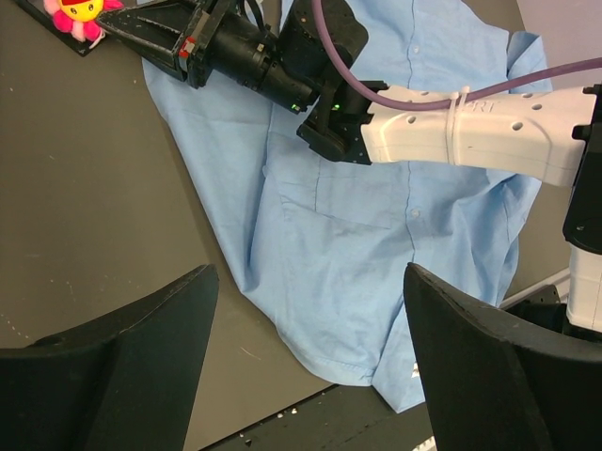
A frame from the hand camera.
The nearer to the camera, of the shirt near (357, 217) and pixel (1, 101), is pixel (1, 101).
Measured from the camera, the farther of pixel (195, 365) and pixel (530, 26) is pixel (530, 26).
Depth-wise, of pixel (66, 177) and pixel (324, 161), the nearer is pixel (66, 177).
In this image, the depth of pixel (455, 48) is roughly 24.2 in.
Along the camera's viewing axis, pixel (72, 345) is 2.7 in out.
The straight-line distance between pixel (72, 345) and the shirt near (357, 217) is 16.4 in.
